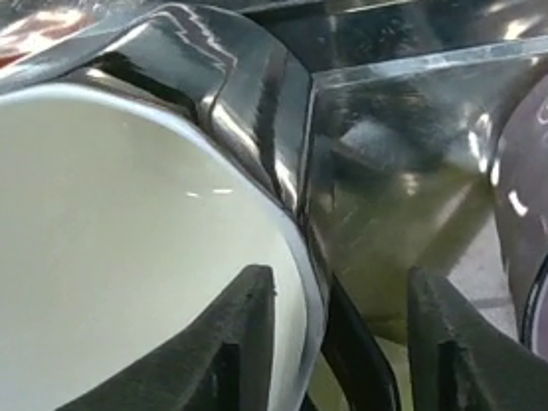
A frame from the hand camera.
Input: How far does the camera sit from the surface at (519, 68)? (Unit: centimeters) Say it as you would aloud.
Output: twenty-two centimetres
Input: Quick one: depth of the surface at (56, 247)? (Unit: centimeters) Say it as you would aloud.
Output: eighteen centimetres
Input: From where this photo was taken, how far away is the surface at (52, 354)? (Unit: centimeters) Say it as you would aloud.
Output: seventeen centimetres
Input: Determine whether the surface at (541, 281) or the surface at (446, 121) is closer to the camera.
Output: the surface at (541, 281)
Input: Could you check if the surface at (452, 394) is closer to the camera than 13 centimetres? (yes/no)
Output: yes
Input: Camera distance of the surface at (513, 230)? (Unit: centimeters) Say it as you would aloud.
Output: eighteen centimetres
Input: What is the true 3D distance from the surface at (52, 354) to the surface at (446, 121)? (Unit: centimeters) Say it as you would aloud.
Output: thirteen centimetres
